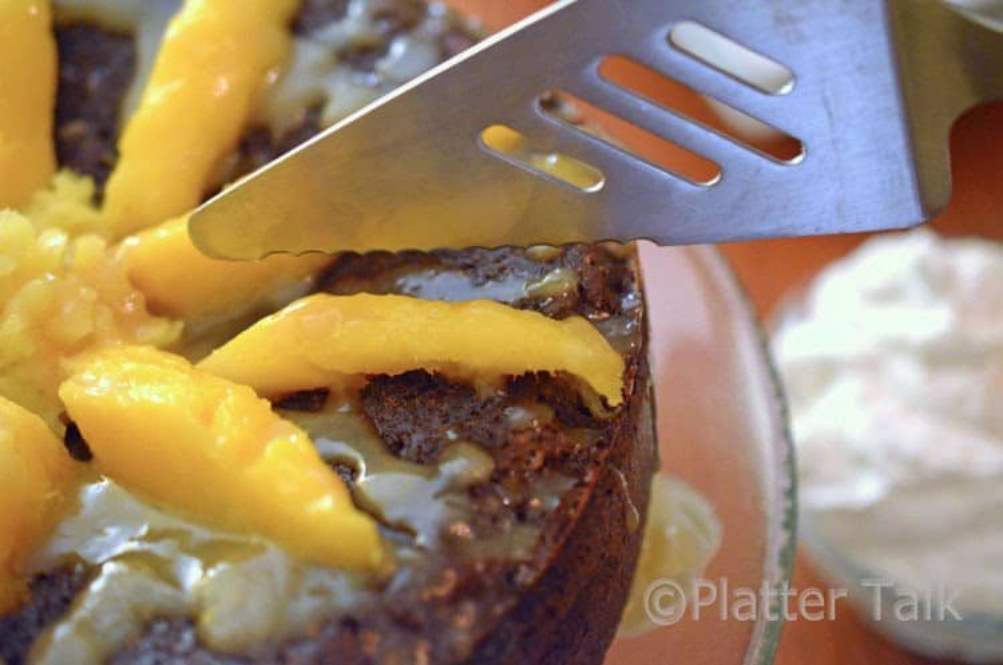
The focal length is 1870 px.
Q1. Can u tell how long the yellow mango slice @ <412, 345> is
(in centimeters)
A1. 8.3

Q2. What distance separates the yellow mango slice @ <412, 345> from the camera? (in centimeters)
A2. 37.6

